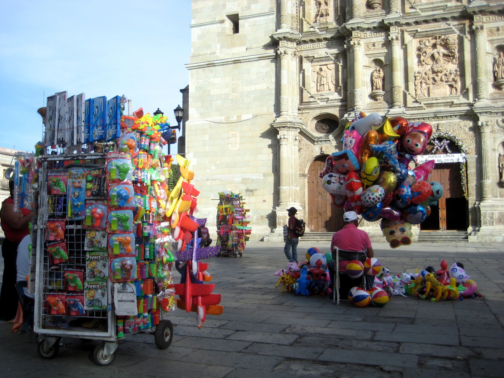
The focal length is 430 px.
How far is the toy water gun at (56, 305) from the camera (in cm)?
442.6
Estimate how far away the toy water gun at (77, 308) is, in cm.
437.5
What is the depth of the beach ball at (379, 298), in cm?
684.0
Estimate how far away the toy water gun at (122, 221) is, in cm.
419.1
